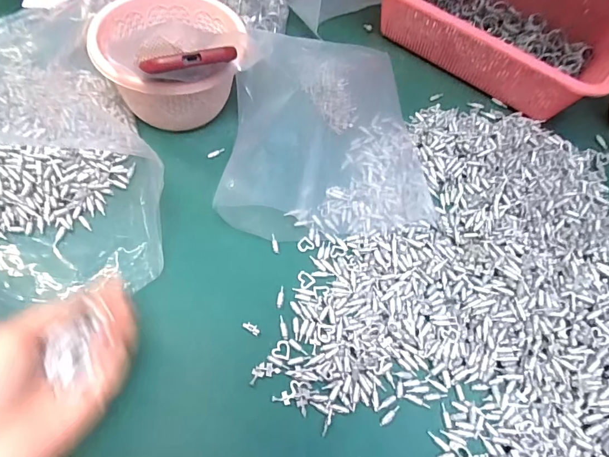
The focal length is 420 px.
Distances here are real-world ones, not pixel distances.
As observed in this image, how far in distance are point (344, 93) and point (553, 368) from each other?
1.170ft

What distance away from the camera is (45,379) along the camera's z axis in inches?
9.55

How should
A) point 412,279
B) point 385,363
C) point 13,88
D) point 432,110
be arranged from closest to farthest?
point 385,363 → point 412,279 → point 13,88 → point 432,110

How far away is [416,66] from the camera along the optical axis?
58.5cm

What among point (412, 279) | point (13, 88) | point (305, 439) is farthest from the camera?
point (13, 88)

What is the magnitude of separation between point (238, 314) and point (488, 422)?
0.21 m

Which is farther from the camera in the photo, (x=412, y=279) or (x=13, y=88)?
(x=13, y=88)

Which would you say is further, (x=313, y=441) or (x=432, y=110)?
(x=432, y=110)

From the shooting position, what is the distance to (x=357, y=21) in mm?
610

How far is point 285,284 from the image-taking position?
0.38 m

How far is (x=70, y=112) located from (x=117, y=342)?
0.28 m

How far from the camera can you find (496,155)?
0.48m

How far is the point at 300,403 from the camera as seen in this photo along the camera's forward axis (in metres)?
0.33

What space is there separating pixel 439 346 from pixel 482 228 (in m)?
0.14

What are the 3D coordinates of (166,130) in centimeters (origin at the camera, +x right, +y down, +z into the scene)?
(-15.2, -10.8, 45.7)

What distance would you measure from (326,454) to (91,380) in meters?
0.17

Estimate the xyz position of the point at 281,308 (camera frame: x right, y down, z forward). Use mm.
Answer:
(-20, 69, 367)

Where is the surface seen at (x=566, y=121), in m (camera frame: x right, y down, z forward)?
(0.327, -0.134, 0.555)

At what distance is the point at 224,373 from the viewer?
1.081 ft

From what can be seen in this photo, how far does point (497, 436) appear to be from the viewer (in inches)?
13.19

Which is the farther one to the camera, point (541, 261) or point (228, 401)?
point (541, 261)

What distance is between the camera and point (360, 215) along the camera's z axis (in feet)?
1.39

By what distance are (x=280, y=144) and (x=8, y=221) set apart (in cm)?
25.6
